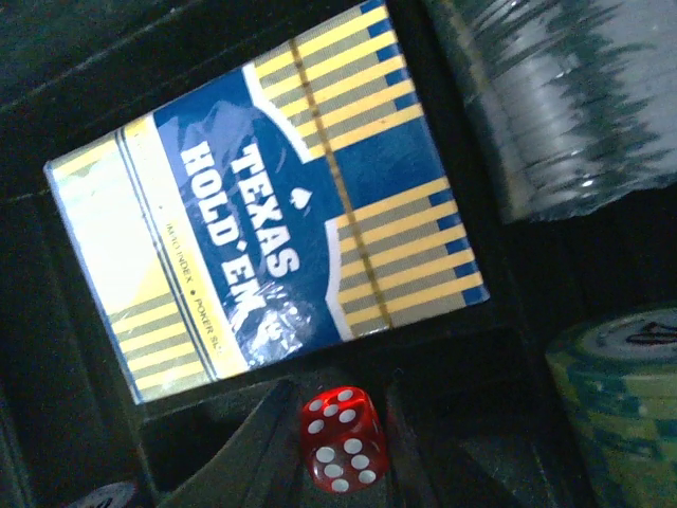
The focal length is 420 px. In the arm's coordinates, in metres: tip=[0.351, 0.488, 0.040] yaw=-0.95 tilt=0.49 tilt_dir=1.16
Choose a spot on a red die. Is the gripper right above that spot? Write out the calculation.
Red die: at (342, 433)
Where the gripper would land: (343, 400)
Gap right in the image ≈ 0.003 m
Gap up in the image ≈ -0.002 m
Image right, in the arm's axes = (cos(yaw), sin(yaw)) = (cos(-0.95), sin(-0.95)) = (0.582, -0.813)
Image up, in the arm's axes = (-sin(yaw), cos(yaw)) = (0.813, 0.582)
Move = gap right * image right + gap up * image up = 0.003 * (0.582, -0.813) + (-0.002) * (0.813, 0.582) = (0.000, -0.004) m
Goal = tip + move = (0.351, 0.488) + (0.000, -0.004) = (0.351, 0.484) m
Length of the move = sqrt(0.000^2 + (-0.004)^2) = 0.004 m
Lined up (within 0.02 m)? 0.004 < 0.02, so yes
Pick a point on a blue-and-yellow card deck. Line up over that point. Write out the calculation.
Blue-and-yellow card deck: at (269, 219)
Where the gripper would land: (343, 400)
Gap right in the image ≈ -0.015 m
Gap up in the image ≈ 0.041 m
Image right, in the arm's axes = (cos(yaw), sin(yaw)) = (cos(-0.95), sin(-0.95)) = (0.582, -0.813)
Image up, in the arm's axes = (-sin(yaw), cos(yaw)) = (0.813, 0.582)
Move = gap right * image right + gap up * image up = -0.015 * (0.582, -0.813) + 0.041 * (0.813, 0.582) = (0.025, 0.036) m
Goal = tip + move = (0.351, 0.488) + (0.025, 0.036) = (0.376, 0.524) m
Length of the move = sqrt(0.025^2 + 0.036^2) = 0.044 m
Lined up to begin with (within 0.02 m)? 0.044 >= 0.02, so no
